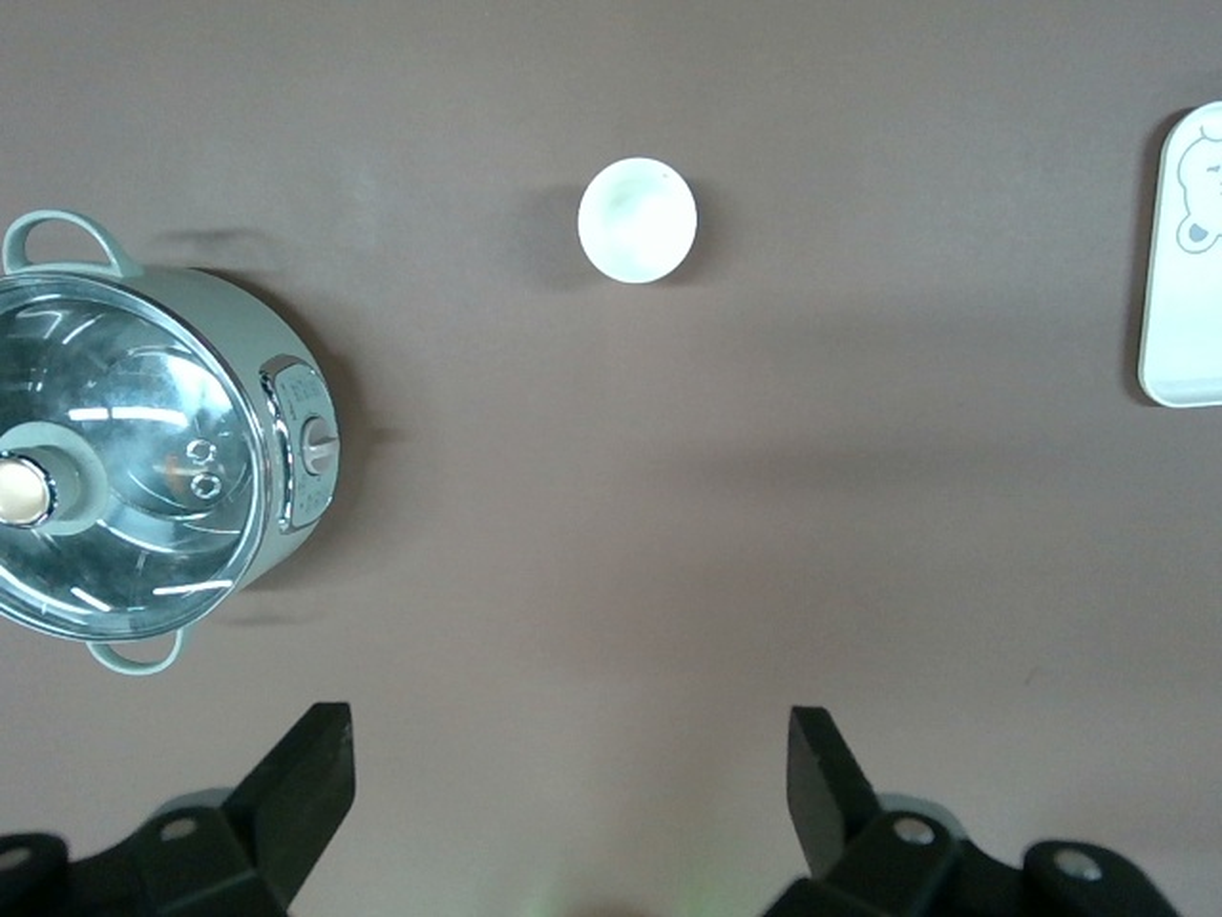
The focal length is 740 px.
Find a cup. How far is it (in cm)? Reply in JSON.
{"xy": [638, 218], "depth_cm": 49.5}
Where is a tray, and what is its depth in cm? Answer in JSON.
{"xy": [1188, 268], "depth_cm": 56.1}
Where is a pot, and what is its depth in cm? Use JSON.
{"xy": [144, 474], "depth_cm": 52.3}
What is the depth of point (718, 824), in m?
0.685
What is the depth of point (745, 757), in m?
0.668
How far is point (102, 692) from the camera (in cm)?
65.7
